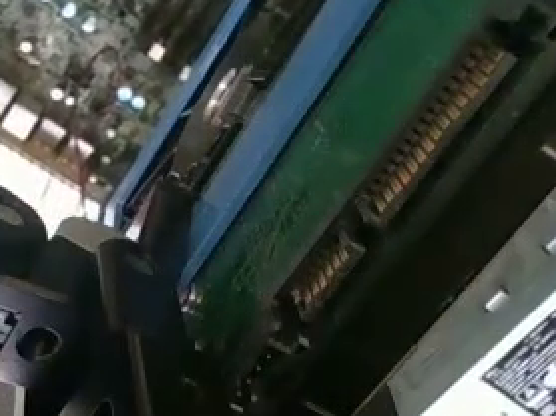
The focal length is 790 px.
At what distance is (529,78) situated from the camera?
0.098 m

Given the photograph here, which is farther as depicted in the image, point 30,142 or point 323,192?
point 30,142

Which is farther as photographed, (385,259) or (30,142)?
(30,142)

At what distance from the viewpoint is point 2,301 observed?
0.102 m

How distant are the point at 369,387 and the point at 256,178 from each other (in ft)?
0.131

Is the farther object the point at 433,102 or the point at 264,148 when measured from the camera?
the point at 264,148

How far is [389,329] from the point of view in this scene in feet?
0.355

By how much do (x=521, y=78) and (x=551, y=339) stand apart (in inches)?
11.57

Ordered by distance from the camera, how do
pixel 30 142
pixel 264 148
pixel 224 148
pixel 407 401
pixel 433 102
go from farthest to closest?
pixel 30 142 → pixel 407 401 → pixel 224 148 → pixel 264 148 → pixel 433 102

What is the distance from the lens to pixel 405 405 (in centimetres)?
38.9

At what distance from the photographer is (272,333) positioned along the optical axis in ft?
0.361

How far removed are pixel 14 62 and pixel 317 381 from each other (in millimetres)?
367

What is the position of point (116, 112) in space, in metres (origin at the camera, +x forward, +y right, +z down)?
(0.448, -0.092, -0.054)

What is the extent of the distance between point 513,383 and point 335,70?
28.6 centimetres

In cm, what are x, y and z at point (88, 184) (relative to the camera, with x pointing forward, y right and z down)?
(43.3, -10.5, -1.3)

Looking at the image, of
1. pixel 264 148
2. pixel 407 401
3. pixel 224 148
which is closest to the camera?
pixel 264 148

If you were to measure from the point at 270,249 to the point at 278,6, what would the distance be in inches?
2.80

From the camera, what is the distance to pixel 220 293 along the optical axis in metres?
0.125

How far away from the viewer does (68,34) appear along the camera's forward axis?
1.406 ft

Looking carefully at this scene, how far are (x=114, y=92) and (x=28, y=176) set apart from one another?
0.242 feet

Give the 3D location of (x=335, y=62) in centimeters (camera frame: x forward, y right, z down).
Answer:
(12.6, 0.8, -2.2)

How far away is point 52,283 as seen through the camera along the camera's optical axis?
0.109 meters

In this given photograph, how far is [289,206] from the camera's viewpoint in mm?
120
